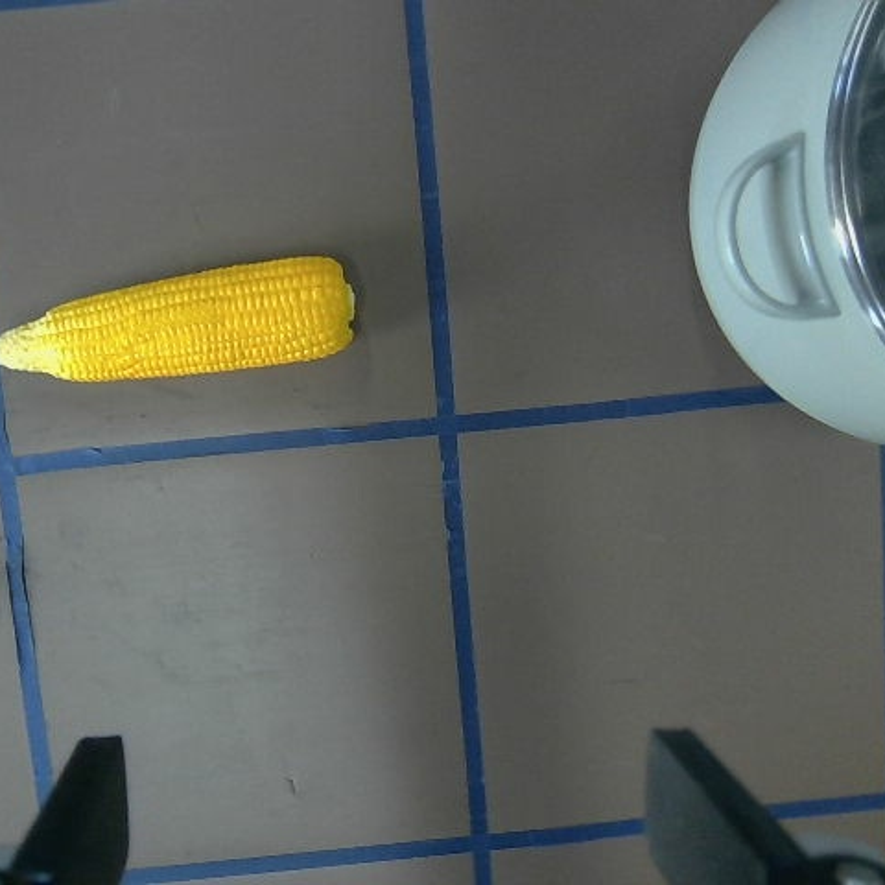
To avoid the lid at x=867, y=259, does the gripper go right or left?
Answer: left
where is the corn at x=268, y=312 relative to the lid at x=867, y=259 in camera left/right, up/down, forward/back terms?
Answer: left 23 cm, down 1 cm, forward 8 cm
